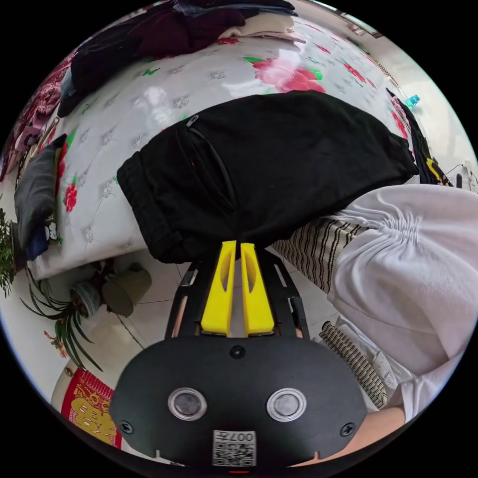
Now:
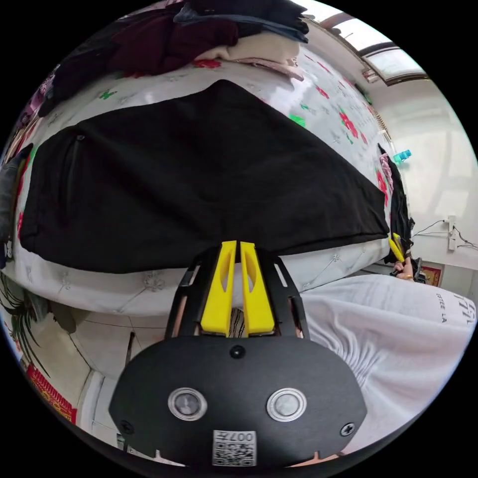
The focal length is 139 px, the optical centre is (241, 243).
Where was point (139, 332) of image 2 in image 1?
hidden
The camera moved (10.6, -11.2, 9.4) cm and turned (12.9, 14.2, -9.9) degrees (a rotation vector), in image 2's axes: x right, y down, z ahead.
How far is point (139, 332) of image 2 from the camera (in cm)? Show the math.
Same point in image 1: hidden, so can't triangulate
Depth ≈ 73.8 cm
